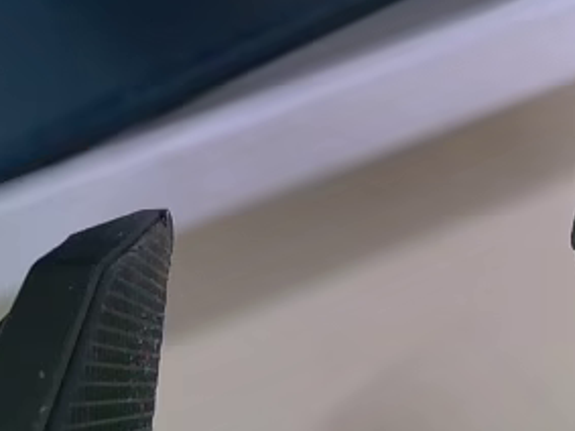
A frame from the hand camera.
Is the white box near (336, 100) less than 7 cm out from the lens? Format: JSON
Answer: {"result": false}
